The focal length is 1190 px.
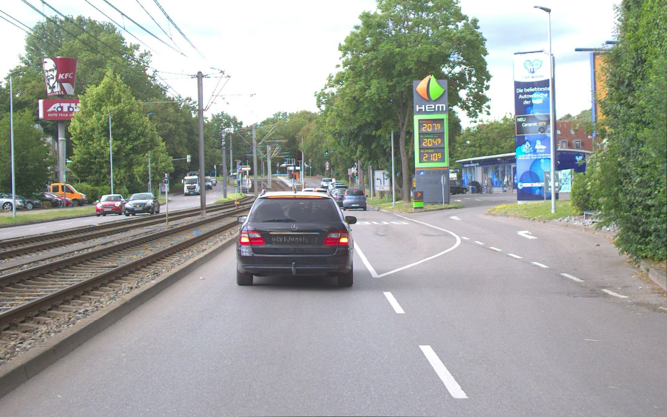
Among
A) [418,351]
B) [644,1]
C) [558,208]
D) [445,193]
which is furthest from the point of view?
[445,193]

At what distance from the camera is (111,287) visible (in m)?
17.3

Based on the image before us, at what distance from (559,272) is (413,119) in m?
55.4

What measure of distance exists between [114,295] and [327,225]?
316cm

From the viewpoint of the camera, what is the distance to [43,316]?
13243mm

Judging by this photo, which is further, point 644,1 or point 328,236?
point 644,1

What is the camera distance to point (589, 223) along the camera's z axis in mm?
38071

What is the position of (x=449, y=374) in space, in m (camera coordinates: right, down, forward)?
(0.98, 1.39, 9.81)

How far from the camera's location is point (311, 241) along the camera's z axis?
16.9 m

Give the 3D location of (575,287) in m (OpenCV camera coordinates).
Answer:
(3.82, 1.30, 18.67)

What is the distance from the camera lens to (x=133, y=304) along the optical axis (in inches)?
551

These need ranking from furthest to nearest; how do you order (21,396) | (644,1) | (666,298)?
(644,1)
(666,298)
(21,396)

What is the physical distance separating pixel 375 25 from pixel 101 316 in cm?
6132

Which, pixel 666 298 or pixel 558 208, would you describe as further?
pixel 558 208

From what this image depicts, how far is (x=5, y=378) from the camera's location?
870 centimetres

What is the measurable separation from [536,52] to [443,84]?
42.8ft

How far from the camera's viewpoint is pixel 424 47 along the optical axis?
238 ft

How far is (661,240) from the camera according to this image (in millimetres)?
21234

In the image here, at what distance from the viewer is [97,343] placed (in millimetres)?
11592

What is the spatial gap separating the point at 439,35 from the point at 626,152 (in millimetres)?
53304

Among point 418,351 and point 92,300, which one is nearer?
point 418,351

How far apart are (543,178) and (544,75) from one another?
5.07 metres

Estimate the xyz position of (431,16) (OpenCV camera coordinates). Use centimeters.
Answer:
(613, -1133, 7243)
